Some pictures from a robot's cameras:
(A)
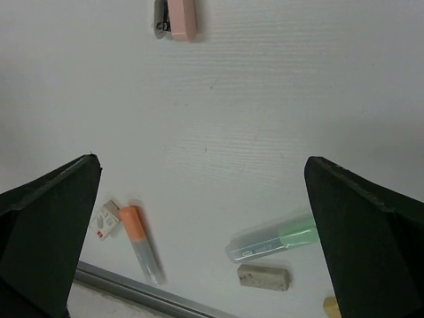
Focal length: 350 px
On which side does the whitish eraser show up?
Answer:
Left
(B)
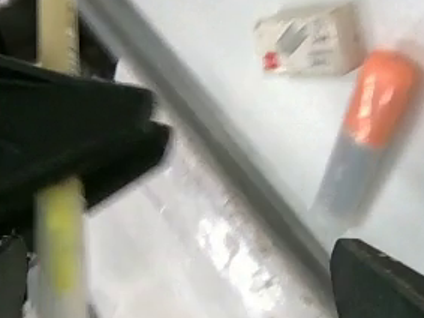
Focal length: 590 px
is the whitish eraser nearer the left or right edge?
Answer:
Right
